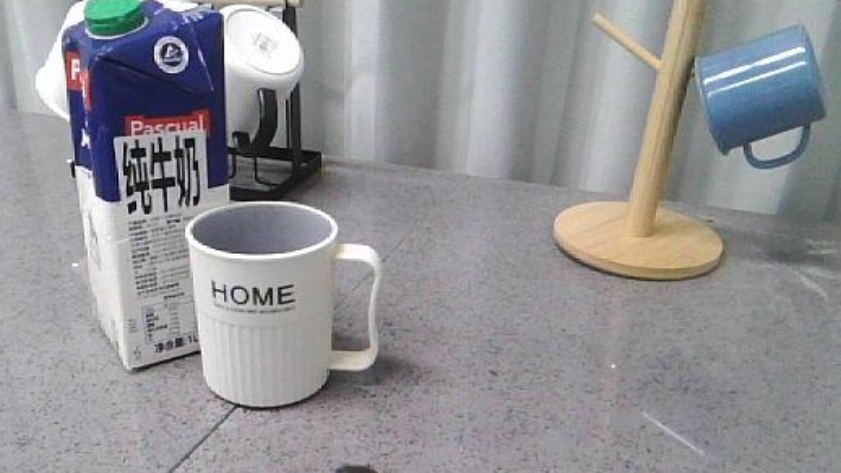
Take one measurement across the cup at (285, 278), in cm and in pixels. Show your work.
Real size ≈ 11.5 cm
Endpoints: (276, 201), (301, 400)
Size in pixels = sqrt((301 - 276)^2 + (400 - 201)^2) = 201 px
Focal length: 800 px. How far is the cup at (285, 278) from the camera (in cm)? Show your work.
Depth = focal length * real size / size in pixels = 800 * 11.5 / 201 = 45.8 cm
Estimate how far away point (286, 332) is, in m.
0.43
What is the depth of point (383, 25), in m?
0.79
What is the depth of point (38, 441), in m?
0.43
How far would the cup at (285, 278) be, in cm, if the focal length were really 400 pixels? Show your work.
Depth = focal length * real size / size in pixels = 400 * 11.5 / 201 = 22.9 cm
